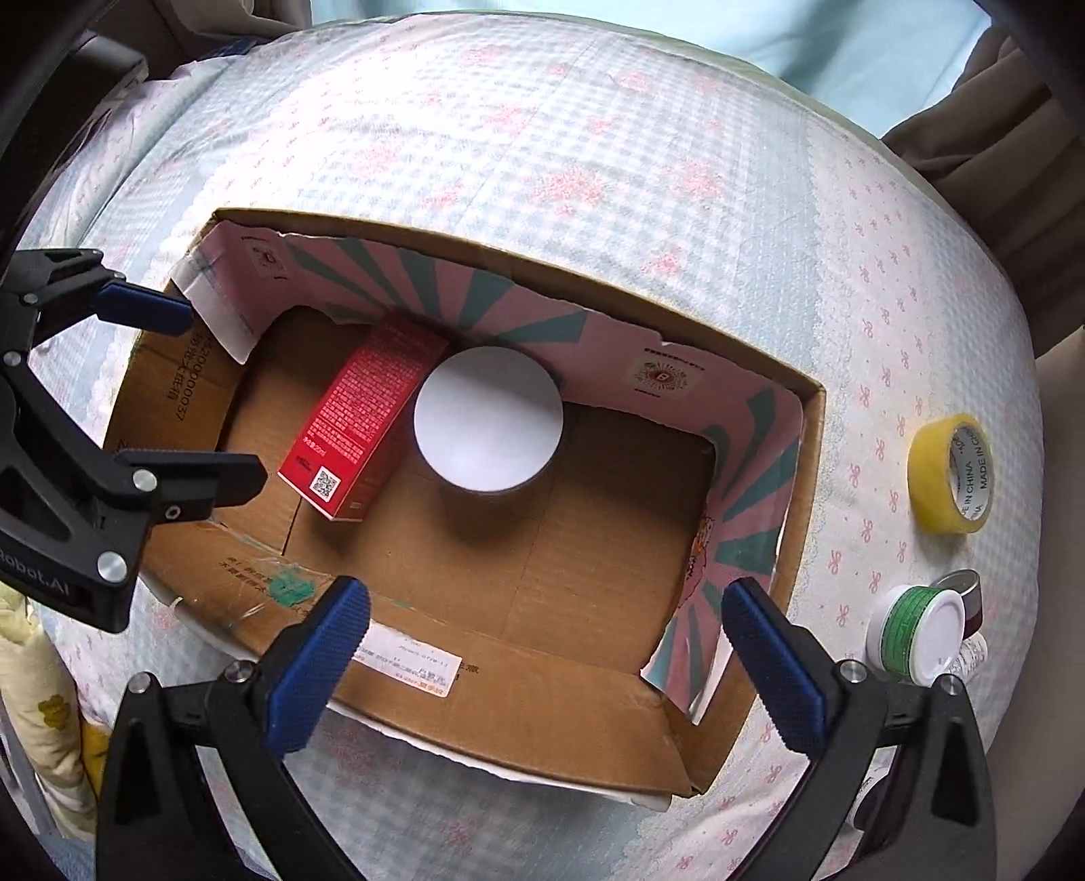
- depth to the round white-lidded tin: 18.4 cm
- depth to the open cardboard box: 16.3 cm
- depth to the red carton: 18.4 cm
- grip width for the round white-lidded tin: 6.9 cm
